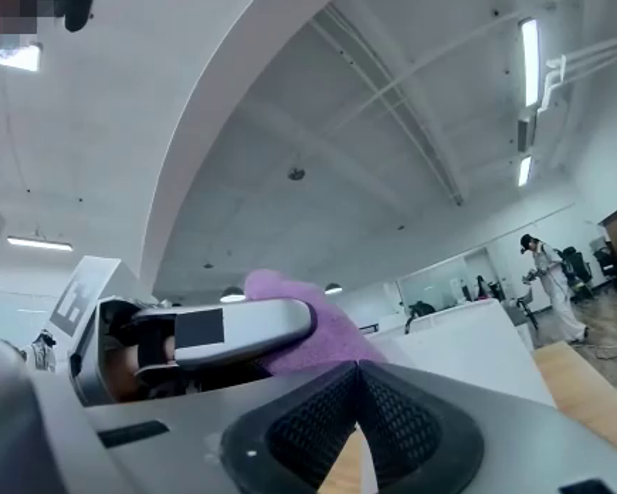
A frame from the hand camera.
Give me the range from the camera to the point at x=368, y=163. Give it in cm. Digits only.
357
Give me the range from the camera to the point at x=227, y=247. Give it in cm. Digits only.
553
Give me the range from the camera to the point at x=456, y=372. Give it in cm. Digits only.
10
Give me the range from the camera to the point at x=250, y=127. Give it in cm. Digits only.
267
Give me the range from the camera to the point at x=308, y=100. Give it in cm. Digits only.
241
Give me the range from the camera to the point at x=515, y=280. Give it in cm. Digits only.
384
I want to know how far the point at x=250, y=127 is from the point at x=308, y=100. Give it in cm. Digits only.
83
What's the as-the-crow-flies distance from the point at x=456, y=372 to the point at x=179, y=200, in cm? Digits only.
181
